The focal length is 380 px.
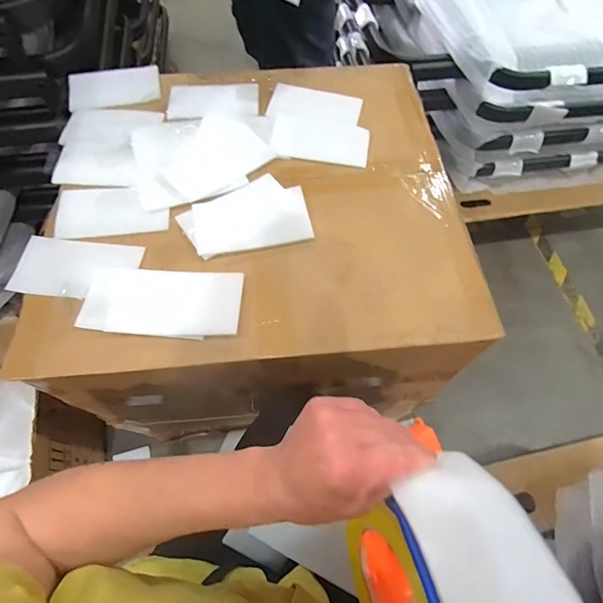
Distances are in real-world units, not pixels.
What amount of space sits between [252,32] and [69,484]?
1.034 m

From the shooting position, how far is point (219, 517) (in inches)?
9.72

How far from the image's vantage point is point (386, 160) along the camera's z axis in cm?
55.9

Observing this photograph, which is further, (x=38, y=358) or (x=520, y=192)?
(x=520, y=192)

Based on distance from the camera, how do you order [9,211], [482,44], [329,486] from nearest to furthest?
[329,486] < [9,211] < [482,44]

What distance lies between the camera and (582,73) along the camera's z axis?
83.6cm

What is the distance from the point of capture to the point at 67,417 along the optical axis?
0.721 meters

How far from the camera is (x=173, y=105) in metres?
0.619

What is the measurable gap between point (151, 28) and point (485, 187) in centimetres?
123.1

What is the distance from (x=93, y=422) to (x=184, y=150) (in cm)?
57.9

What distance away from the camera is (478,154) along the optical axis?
1.020 meters

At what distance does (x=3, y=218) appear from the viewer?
2.500 feet

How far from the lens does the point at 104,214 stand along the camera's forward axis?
0.503 m

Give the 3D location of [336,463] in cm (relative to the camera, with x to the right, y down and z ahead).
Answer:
(2.0, 9.3, 22.1)

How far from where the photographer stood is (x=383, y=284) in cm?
45.3

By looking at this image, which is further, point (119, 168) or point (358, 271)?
point (119, 168)

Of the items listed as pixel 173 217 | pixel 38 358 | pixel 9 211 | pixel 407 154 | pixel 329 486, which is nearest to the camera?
pixel 329 486

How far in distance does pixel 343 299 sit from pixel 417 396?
28.5 cm

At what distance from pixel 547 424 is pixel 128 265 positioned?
37.91 inches

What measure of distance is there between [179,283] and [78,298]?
117 mm

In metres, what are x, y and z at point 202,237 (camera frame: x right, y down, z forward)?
(-0.124, -0.080, 0.478)

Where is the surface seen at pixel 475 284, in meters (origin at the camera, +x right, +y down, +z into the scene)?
(0.202, -0.020, 0.446)

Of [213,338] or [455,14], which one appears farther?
[455,14]
